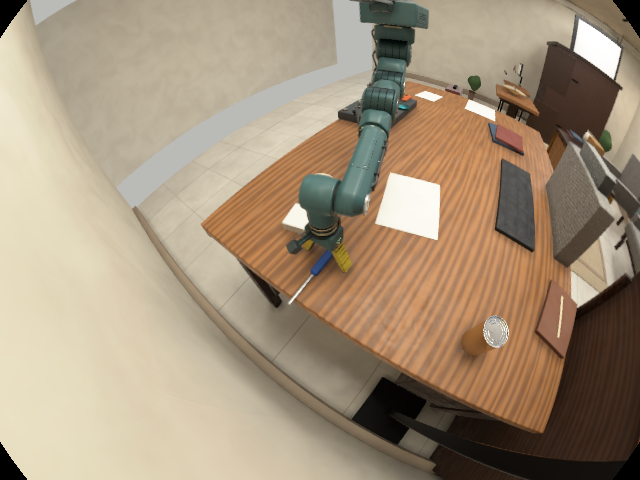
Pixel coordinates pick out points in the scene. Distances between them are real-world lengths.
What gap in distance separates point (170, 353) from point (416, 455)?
1.178 m

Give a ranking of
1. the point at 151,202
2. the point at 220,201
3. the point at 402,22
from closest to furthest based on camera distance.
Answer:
1. the point at 402,22
2. the point at 220,201
3. the point at 151,202

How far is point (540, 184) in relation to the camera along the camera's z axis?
2.451ft

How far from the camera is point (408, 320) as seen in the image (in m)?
0.499

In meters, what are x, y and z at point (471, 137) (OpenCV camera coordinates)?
(0.846, -0.572, 0.987)

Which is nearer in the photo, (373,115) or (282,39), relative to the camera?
(373,115)

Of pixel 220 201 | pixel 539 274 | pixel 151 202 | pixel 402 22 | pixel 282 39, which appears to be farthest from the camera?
pixel 282 39

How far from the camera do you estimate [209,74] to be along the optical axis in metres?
3.003

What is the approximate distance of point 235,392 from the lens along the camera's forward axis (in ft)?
1.567

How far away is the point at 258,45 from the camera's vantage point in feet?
10.973

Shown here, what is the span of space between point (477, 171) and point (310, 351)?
125.0 centimetres

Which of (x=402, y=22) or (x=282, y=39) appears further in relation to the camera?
(x=282, y=39)

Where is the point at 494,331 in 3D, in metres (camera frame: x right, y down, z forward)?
(0.366, 0.192, 0.353)

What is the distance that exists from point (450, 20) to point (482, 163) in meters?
4.928

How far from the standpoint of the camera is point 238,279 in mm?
1493

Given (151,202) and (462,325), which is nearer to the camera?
(462,325)

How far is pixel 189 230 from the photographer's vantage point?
1819 mm

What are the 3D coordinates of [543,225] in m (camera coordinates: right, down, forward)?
(0.909, -0.059, 0.608)

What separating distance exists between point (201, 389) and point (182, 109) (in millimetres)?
4269

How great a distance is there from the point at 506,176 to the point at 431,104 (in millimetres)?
838

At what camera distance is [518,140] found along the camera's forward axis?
925 mm

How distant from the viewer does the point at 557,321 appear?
1.262ft

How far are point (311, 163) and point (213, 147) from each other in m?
2.490
